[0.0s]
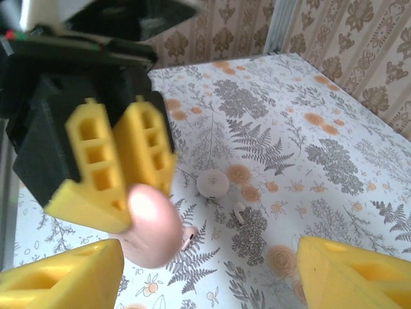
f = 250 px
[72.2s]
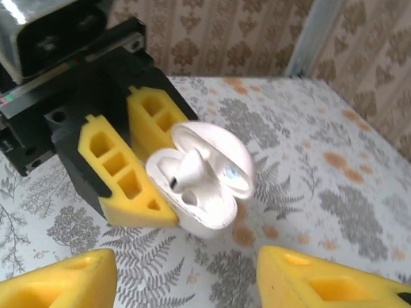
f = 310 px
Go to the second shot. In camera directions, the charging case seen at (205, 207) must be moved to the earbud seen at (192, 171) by 0.6 centimetres left, 1.6 centimetres up and 0.5 centimetres back.
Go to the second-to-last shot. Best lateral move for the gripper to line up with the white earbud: left.
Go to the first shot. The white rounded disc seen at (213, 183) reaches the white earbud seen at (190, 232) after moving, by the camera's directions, 3.2 centimetres left, 6.1 centimetres down and 3.9 centimetres back.
